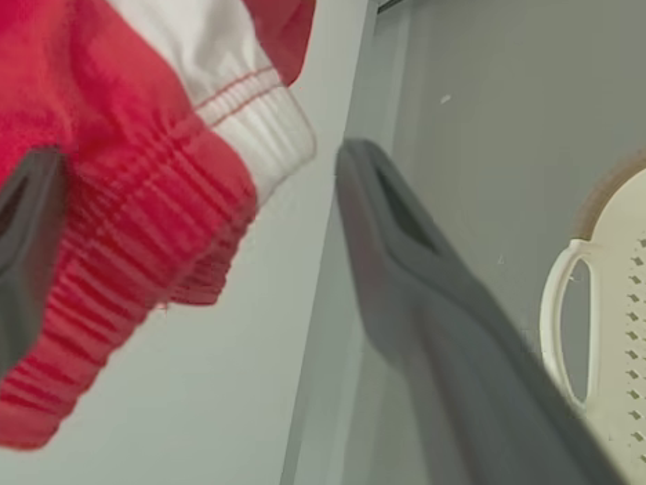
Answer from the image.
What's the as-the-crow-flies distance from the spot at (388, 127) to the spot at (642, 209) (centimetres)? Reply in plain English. Straight-line distance, the spot at (388, 127) to the spot at (642, 209): 55.5 cm.
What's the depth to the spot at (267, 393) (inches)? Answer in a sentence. The spot at (267, 393) lies at roughly 36.7 in from the camera.
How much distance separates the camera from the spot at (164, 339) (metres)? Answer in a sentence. The spot at (164, 339) appears at a camera distance of 0.856 m.
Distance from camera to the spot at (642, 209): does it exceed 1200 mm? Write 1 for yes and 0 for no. 0
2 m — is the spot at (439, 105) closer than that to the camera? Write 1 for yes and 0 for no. 1
